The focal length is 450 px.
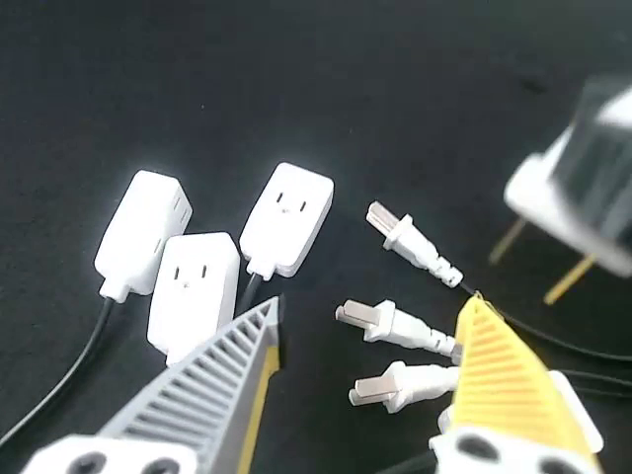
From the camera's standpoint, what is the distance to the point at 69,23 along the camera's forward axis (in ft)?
1.05

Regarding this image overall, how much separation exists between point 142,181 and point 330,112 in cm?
13.1

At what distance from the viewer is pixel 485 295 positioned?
21.6 centimetres

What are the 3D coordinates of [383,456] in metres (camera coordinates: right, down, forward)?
(0.029, 0.086, 0.173)

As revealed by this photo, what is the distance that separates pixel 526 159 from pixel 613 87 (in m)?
0.11

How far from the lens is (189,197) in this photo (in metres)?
0.24

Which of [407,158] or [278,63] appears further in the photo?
[278,63]

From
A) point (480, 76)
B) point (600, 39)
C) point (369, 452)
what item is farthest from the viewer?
point (600, 39)

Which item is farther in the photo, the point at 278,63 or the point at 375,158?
the point at 278,63

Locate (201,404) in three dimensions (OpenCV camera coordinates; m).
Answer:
(-0.021, 0.034, 0.089)

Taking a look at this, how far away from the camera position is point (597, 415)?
18.7cm

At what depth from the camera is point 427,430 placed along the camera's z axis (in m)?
0.18

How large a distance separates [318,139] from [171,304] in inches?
5.34

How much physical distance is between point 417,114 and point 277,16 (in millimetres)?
136

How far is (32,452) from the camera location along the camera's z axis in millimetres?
168

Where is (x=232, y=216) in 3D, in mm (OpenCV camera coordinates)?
(-39, -8, 233)

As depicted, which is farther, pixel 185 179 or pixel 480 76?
pixel 480 76

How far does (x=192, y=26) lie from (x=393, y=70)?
14.8cm

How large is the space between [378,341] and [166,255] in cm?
10.1

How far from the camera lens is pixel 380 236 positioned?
23.2 cm

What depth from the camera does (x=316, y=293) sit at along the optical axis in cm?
21.1

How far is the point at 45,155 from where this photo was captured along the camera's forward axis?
24.9cm

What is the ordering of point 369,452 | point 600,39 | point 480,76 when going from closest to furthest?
point 369,452
point 480,76
point 600,39
